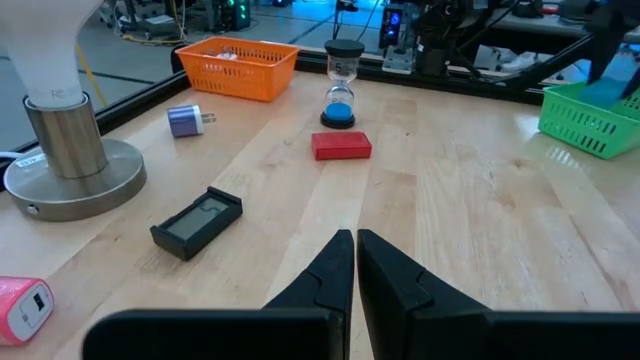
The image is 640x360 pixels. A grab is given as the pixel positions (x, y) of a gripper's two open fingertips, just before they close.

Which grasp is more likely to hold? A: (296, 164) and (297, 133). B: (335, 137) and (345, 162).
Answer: B

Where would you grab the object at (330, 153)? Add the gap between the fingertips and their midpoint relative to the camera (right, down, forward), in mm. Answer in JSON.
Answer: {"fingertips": [[304, 147], [376, 151]], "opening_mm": 81, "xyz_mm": [20, -38, 361]}

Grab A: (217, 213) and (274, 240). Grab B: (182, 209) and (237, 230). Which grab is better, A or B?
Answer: B

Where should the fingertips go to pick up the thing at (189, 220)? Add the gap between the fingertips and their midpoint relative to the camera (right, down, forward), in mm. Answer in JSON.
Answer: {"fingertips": [[158, 219], [219, 258]], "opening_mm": 68, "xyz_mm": [-101, 40, 241]}

